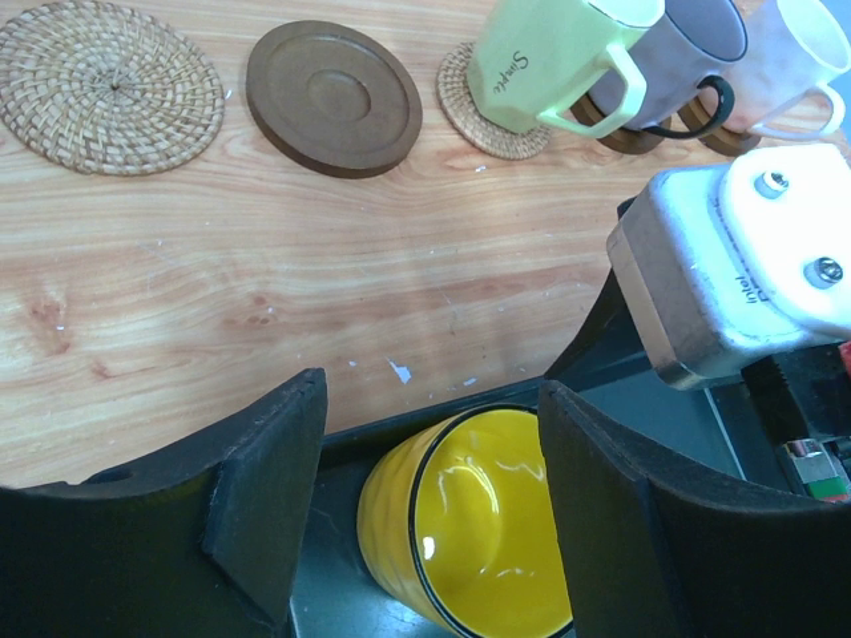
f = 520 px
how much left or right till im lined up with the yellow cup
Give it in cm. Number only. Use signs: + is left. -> -1.2
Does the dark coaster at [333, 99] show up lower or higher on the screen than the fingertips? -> higher
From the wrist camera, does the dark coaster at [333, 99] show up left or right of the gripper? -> left
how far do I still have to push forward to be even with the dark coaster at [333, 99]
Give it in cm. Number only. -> 23.1
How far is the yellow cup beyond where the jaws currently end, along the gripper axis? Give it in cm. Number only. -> 1.0
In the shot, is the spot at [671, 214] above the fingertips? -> yes
